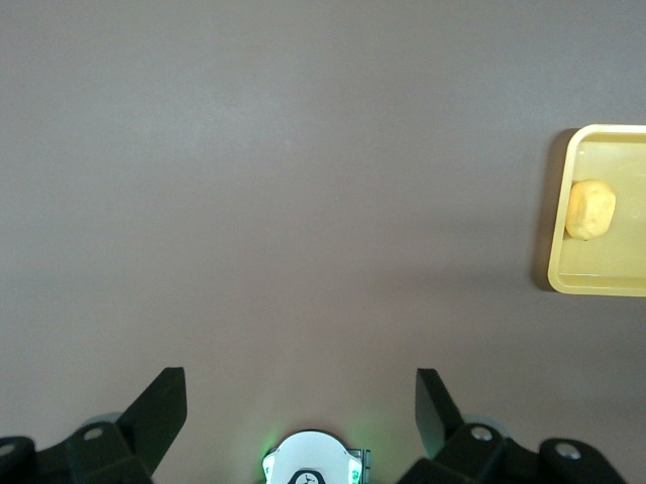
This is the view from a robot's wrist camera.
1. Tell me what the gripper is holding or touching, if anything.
The gripper isn't holding or touching anything.
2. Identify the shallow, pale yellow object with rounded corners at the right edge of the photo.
A tray
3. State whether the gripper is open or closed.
The gripper is open, with its two jaws spread wide apart.
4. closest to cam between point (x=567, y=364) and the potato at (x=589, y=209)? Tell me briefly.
It looks like the potato at (x=589, y=209) is nearer.
